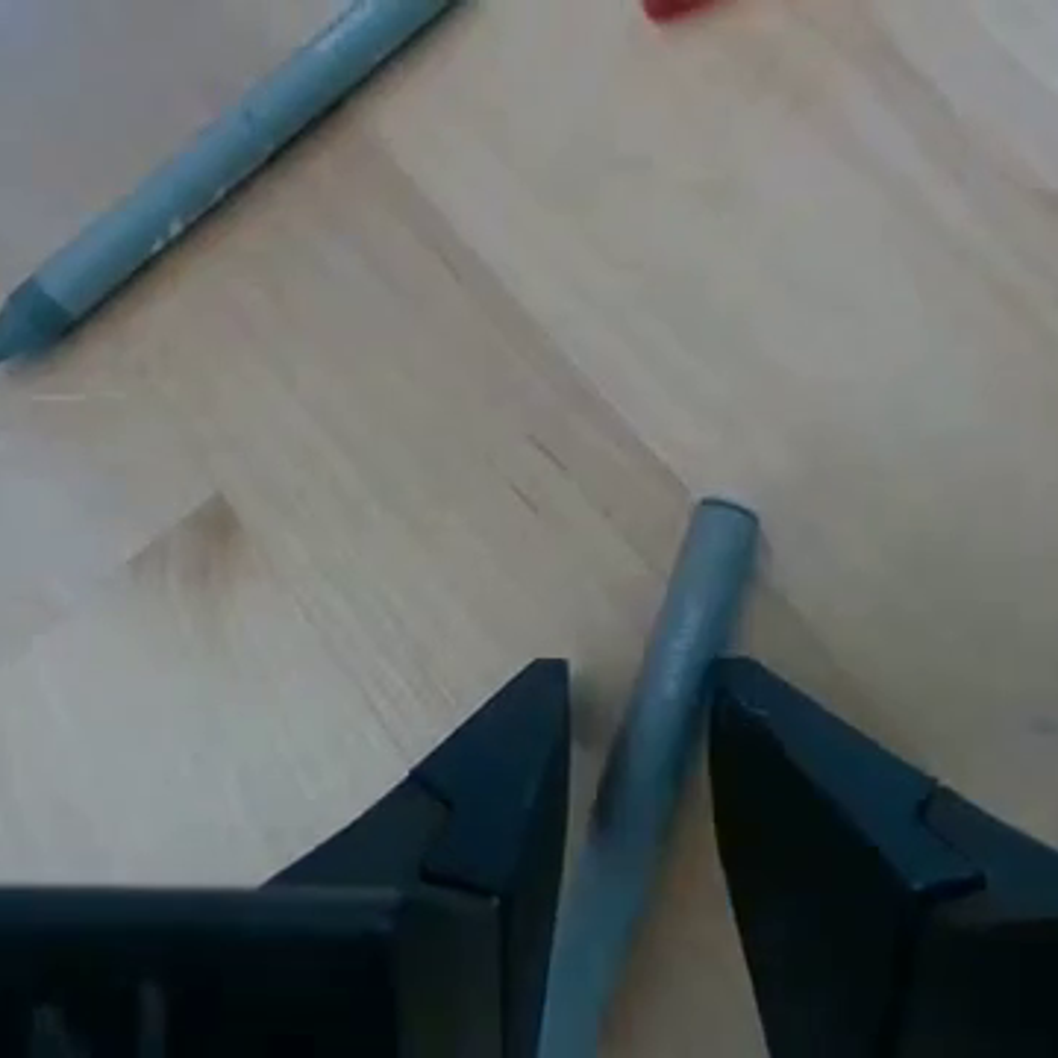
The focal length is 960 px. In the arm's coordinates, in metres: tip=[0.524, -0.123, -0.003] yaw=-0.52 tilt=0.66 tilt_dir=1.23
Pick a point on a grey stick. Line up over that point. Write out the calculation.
Grey stick: pixel (650, 753)
Spot straight below the gripper: (646, 704)
Error right in the image ≈ 0.001 m
Error up in the image ≈ -0.005 m
Image right, in the arm's axes = (cos(yaw), sin(yaw)) = (cos(-0.52), sin(-0.52)) = (0.868, -0.497)
Image up, in the arm's axes = (-sin(yaw), cos(yaw)) = (0.497, 0.868)
Move = error right × image right + error up × image up = 0.001 × (0.868, -0.497) + (-0.005) × (0.497, 0.868) = (-0.002, -0.005) m
New position = tip + move = (0.524, -0.123) + (-0.002, -0.005) = (0.522, -0.128) m
Length of the move = √((-0.002)² + (-0.005)²) = 0.005 m
Lined up to begin with (within 0.02 m)? 0.005 < 0.02, so yes
